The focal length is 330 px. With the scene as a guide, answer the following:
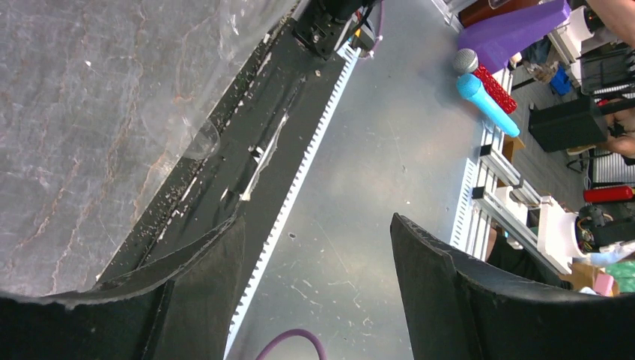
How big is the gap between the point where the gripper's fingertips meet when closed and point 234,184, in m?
0.271

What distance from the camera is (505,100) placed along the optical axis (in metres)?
0.765

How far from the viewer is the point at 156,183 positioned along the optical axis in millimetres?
350

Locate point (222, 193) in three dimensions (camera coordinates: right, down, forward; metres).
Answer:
(-0.121, 0.014, 0.389)

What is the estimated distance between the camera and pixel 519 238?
77.8 centimetres

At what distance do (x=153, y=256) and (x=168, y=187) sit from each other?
0.075 metres

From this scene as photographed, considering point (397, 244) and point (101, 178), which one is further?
point (101, 178)

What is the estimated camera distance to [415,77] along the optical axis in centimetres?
64.4

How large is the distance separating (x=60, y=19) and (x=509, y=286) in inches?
17.13

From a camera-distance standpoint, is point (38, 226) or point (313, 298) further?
point (313, 298)

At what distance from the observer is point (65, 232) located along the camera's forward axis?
0.981 ft

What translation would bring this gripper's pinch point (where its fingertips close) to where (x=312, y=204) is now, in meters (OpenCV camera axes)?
(-0.012, 0.014, 0.309)

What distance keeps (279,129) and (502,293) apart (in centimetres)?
40.4

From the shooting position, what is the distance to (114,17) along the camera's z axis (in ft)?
1.148

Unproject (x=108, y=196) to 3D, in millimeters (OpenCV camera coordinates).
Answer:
(-215, 15, 323)

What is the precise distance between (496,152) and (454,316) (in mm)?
753

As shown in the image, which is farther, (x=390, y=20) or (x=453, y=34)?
(x=453, y=34)

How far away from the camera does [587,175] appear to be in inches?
141.15

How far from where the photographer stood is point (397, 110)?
596 mm

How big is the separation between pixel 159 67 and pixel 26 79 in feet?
0.390

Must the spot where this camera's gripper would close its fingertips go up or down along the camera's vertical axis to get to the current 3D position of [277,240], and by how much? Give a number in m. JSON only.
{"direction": "down", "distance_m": 0.057}

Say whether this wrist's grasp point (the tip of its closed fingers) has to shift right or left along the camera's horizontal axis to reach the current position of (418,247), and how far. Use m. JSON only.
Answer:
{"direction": "right", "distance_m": 0.034}

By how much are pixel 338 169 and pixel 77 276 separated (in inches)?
13.22

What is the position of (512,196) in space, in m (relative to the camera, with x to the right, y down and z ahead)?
(0.465, 0.036, 0.791)

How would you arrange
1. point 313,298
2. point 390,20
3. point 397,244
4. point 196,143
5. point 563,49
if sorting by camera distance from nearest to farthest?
point 397,244
point 196,143
point 313,298
point 390,20
point 563,49

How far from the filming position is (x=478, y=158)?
733 millimetres

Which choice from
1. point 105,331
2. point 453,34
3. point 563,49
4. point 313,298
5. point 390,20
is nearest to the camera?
point 105,331
